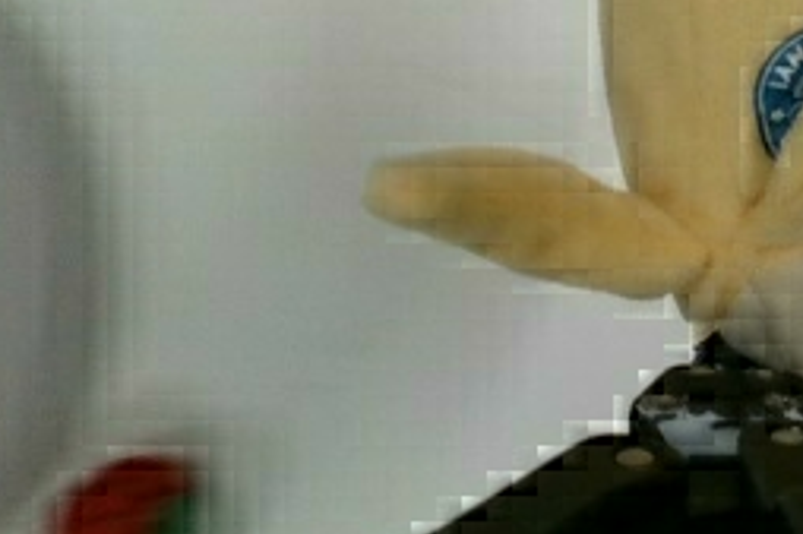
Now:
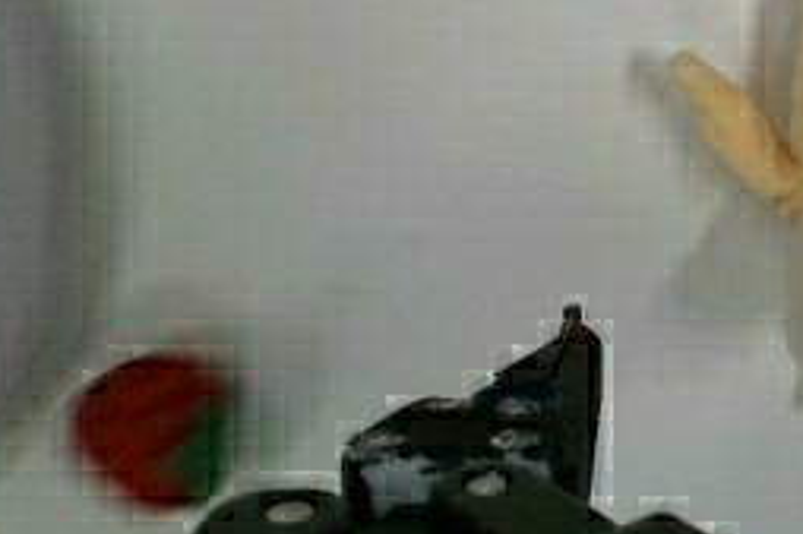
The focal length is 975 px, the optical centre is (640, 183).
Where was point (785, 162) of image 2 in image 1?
moved
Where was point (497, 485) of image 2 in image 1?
on the gripper
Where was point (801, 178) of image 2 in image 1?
moved
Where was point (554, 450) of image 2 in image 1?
on the gripper
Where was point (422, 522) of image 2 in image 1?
on the gripper
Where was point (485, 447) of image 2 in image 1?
on the gripper
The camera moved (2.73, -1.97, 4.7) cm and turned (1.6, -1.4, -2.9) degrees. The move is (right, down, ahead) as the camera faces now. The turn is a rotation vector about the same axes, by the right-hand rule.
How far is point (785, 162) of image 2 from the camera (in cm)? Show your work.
Same point in image 1: it moved, so can't triangulate
Estimated depth ≈ 27.1 cm
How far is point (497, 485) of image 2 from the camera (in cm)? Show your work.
Same point in image 1: it moves with the camera, so can't triangulate
Estimated depth ≈ 10.0 cm
